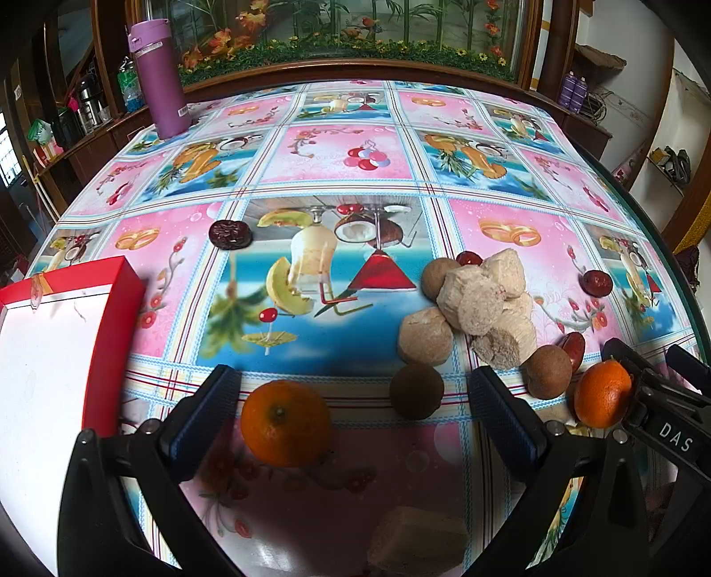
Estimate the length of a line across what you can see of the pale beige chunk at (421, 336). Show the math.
Real size ≈ 2.3 cm
Endpoints: (398, 336), (453, 336)
Size in pixels = 453 - 398 = 55 px
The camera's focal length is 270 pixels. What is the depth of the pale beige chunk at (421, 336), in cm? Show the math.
Depth = focal length * real size / size in pixels = 270 * 2.3 / 55 = 11.3 cm
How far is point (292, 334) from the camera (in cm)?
12.5
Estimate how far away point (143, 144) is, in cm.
30.1
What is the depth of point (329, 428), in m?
0.085
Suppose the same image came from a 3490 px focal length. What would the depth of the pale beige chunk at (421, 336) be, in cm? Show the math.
Depth = focal length * real size / size in pixels = 3490 * 2.3 / 55 = 145.9 cm
